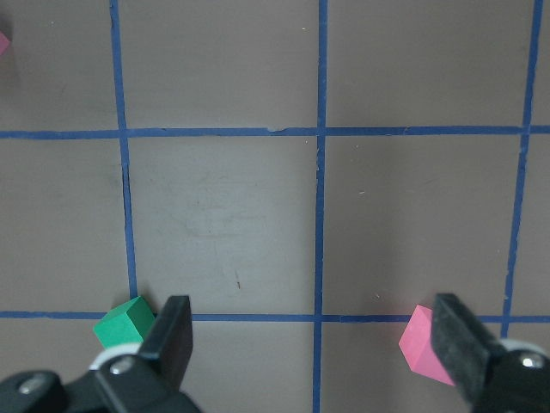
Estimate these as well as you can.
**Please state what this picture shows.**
The picture shows a grey surface divided by blue lines, with a few brightly coloured blocks on it and black gripper fingers at the lower edge.

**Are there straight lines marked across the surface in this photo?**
Yes, straight lines run across the surface.

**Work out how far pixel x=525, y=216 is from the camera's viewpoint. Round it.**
About 19 inches.

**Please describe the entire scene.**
A grey surface is marked with blue lines that form a grid. A green block lies at the lower left, a pink block lies at the lower right, and part of another pink object is visible at the upper left edge. Two black gripper fingers extend into view from the bottom corners.

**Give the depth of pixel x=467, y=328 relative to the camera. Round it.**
About 5 inches.

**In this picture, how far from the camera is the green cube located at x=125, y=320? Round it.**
About 19 inches.

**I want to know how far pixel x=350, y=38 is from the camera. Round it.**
About 18 inches.

